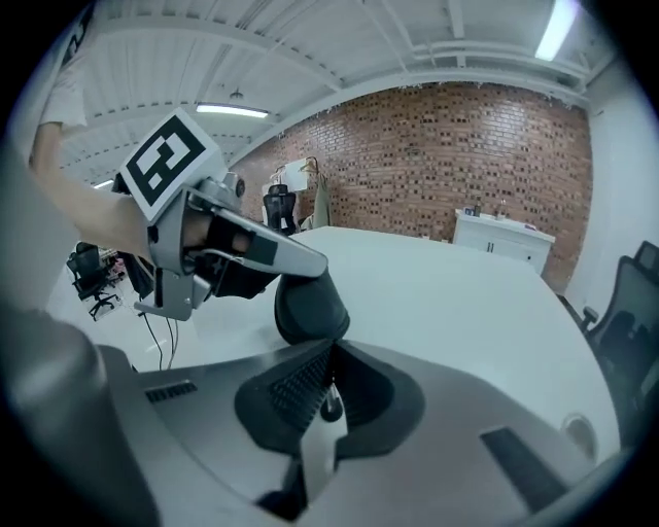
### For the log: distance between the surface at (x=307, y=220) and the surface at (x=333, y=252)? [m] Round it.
~1.97 m

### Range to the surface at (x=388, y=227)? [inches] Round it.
~82 in

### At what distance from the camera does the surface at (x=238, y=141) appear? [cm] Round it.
~337 cm

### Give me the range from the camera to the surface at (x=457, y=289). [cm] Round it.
~23 cm

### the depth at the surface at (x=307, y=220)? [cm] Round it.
~224 cm

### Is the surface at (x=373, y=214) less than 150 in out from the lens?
Yes

